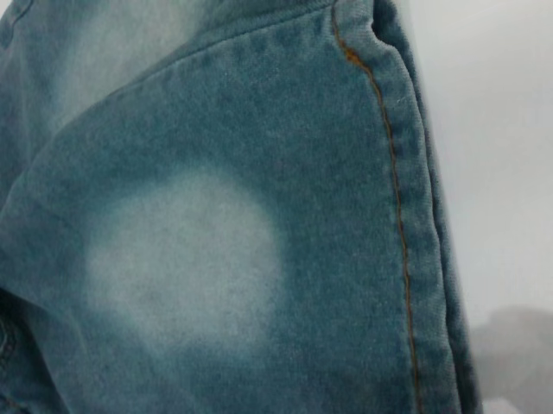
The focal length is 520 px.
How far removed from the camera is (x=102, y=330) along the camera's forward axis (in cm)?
32.2

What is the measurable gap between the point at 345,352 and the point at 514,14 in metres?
0.130

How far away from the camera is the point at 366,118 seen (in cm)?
18.7

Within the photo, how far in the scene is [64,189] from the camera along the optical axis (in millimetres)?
312

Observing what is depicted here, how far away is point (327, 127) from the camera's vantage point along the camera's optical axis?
0.199m

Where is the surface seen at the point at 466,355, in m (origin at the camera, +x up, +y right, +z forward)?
(-0.049, 0.061, 0.176)

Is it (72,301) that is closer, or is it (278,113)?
(278,113)

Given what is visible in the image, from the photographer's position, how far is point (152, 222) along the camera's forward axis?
0.284 meters

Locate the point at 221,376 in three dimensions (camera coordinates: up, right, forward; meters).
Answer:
(-0.081, -0.029, 0.254)

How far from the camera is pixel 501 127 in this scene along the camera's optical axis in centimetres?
16.6

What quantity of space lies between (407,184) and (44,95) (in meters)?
0.283

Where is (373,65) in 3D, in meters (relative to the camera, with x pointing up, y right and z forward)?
(0.049, 0.031, 0.179)

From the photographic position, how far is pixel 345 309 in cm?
19.9

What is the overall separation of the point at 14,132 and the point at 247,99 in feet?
0.858

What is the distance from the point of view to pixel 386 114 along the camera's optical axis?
181 millimetres

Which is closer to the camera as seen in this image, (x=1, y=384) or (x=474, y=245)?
(x=474, y=245)

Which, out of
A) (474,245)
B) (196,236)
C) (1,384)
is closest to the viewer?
(474,245)

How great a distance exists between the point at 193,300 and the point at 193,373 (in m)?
0.038

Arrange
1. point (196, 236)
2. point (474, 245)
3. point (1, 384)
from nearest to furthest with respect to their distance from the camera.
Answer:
point (474, 245)
point (196, 236)
point (1, 384)

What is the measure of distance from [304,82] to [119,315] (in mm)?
185

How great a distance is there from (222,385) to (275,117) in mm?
132

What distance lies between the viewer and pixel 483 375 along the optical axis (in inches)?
6.89
